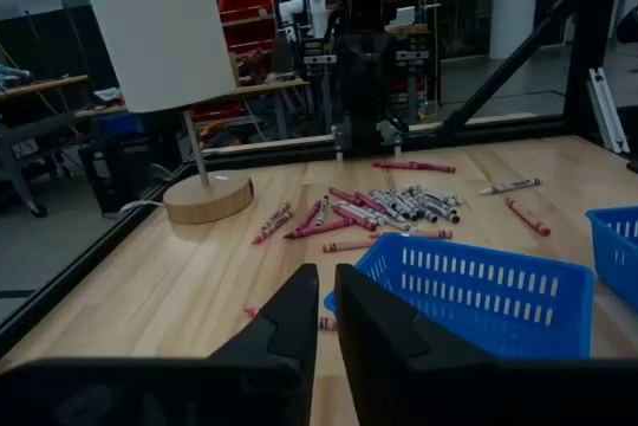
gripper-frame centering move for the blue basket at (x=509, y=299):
Right: 0.156 m; down: 0.108 m.
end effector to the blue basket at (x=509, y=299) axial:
0.163 m.
